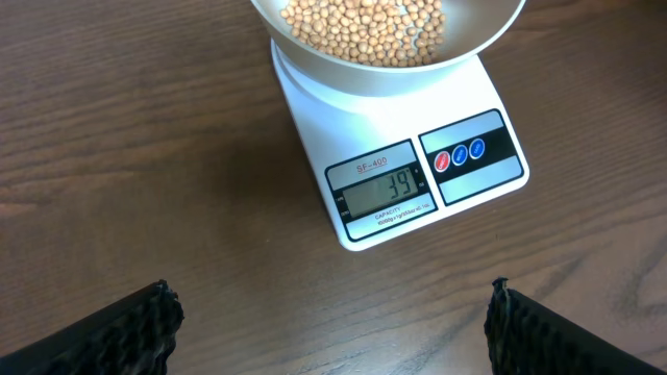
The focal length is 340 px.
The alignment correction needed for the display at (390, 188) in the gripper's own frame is 39 millimeters right and 33 millimeters down.
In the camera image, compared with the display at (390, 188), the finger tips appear lower.
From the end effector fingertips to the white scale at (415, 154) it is 170 millimeters.
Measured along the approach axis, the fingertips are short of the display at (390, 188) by 145 millimeters.
